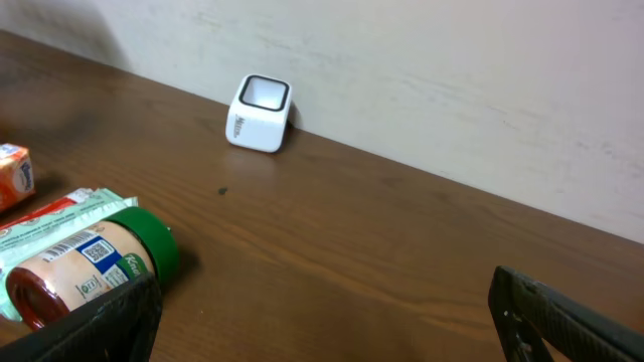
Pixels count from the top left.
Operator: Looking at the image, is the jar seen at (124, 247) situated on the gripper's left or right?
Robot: Left
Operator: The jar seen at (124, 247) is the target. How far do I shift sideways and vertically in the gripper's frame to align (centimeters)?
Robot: Left: 13.3cm, down: 6.3cm
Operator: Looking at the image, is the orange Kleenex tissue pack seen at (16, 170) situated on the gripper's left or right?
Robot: Left
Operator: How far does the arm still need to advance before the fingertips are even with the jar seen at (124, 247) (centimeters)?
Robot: 10.9cm
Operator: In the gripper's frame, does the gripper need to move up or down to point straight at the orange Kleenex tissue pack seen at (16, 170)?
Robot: Down
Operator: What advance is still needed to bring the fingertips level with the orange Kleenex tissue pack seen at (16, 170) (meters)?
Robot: 0.194m
